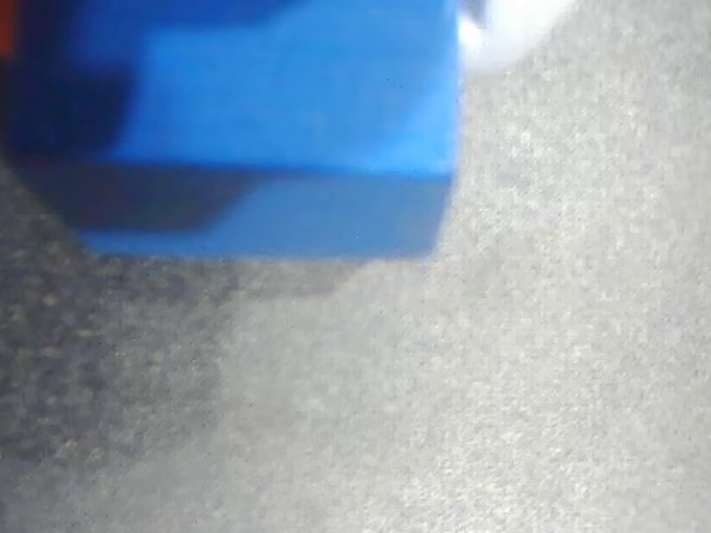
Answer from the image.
How far away does the spot at pixel [403, 506] sit from the point where this was shot, in inches? Answer: 6.4 in
Give an estimate of the distance between the spot at pixel [227, 372] and the spot at pixel [403, 506]. In inches, please. Answer: 1.2 in
What is the depth value of the spot at pixel [227, 372], in inches? Answer: 6.4 in
